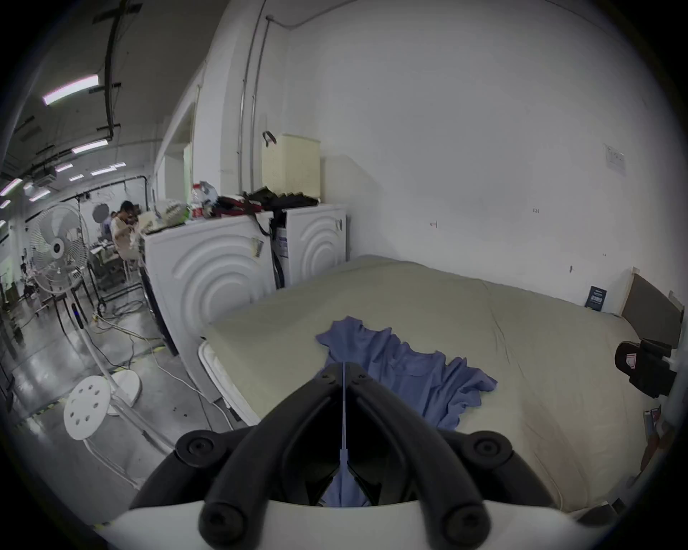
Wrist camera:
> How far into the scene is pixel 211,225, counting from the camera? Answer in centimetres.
64.4cm
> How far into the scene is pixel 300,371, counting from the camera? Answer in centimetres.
45.6cm
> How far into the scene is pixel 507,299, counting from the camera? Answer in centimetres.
77.7cm
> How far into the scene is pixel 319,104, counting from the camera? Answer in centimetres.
132.3cm
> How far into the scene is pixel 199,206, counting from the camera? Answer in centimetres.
72.9cm
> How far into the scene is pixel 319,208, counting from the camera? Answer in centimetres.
114.0cm
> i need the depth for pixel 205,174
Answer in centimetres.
145.5cm
